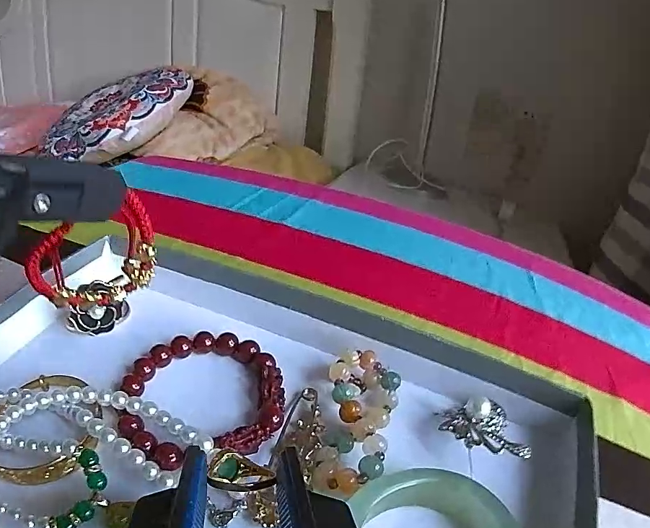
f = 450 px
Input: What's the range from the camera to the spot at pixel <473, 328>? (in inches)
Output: 10.9 in.
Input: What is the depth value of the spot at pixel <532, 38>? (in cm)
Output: 81.1 cm.
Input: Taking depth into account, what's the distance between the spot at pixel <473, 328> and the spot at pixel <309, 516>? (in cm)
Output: 21.8 cm.
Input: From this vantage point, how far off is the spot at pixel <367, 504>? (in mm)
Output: 137 mm.
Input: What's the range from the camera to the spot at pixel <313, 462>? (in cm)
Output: 16.0 cm.
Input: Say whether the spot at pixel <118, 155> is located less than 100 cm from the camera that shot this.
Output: Yes.
